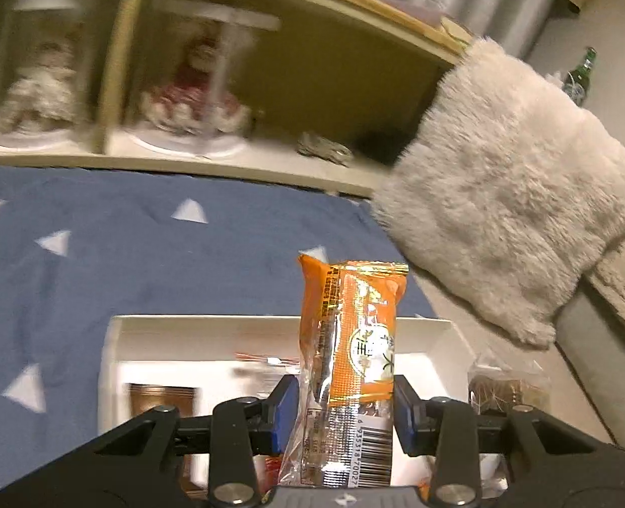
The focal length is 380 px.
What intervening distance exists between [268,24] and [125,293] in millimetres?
396

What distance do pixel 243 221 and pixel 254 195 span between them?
0.060 m

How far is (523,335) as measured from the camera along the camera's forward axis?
18.92 inches

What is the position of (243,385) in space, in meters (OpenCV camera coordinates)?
(-0.057, 0.105, 0.288)

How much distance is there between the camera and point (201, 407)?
0.259 m

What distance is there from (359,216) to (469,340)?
0.234 metres

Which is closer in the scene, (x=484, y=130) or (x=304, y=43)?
(x=484, y=130)

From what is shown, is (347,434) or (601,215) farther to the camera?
(601,215)

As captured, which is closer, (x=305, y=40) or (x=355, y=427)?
(x=355, y=427)

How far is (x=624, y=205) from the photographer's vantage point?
0.415 meters

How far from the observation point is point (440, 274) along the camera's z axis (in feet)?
1.683

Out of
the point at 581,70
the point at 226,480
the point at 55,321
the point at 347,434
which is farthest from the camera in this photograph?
the point at 581,70

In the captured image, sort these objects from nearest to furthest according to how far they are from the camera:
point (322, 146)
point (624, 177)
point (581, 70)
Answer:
point (624, 177)
point (322, 146)
point (581, 70)

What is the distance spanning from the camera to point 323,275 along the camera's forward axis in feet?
0.510

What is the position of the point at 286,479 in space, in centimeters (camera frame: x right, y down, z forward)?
(-1.1, 8.0, 11.8)

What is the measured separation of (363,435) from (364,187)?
53.4 centimetres

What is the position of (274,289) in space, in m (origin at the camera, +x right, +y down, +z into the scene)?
(-0.039, 0.036, 0.381)

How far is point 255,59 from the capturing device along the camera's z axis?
505 mm

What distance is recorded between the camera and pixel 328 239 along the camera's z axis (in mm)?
476

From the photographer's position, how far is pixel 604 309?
0.465 meters

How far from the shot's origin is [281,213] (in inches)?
18.92

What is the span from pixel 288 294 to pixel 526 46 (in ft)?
3.358

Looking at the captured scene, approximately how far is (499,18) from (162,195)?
94.6 cm
